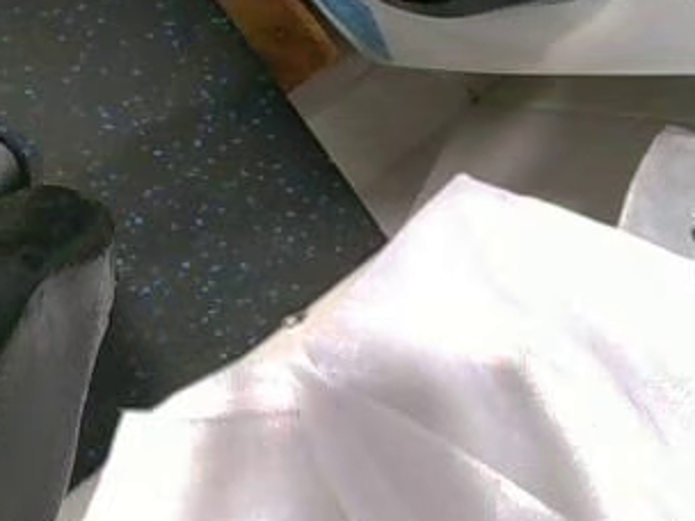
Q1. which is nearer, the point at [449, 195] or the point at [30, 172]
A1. It looks like the point at [449, 195] is nearer.

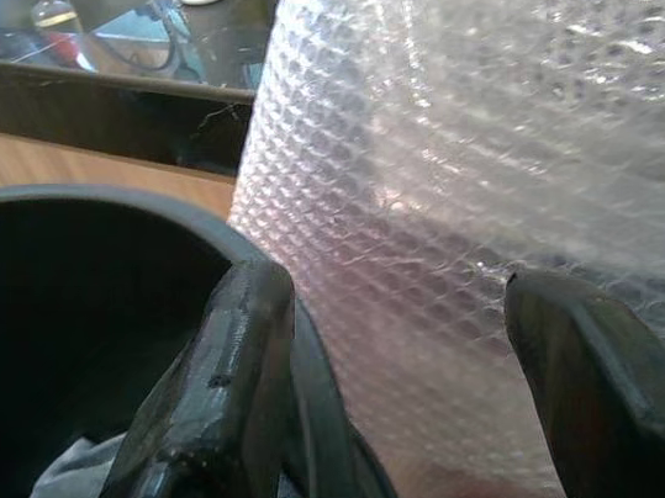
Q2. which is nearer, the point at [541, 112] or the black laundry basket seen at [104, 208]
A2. It looks like the point at [541, 112] is nearer.

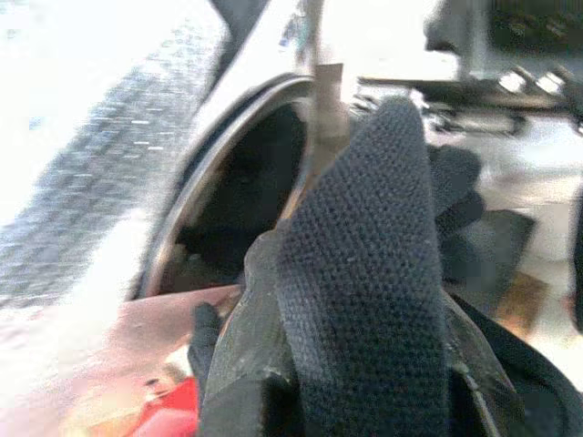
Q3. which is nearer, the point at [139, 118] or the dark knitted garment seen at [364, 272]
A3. It looks like the dark knitted garment seen at [364, 272] is nearer.

